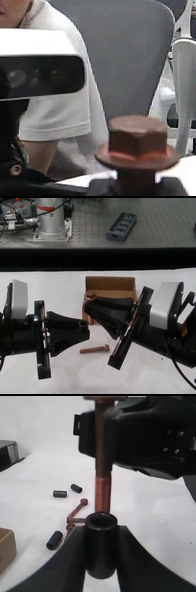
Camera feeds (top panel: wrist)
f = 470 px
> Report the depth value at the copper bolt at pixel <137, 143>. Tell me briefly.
Close to 103 mm.
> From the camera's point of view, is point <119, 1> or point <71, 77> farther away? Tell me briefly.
Point <119, 1>, I'd say.
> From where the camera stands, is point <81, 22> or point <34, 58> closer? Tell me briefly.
Point <34, 58>, by the look of it.
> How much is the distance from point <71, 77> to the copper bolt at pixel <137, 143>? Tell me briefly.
About 108 mm.
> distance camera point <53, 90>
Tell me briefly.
Around 206 mm.
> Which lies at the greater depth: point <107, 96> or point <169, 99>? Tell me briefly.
Point <169, 99> sits farther back.
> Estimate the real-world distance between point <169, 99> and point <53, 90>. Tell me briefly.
They're about 1743 mm apart.
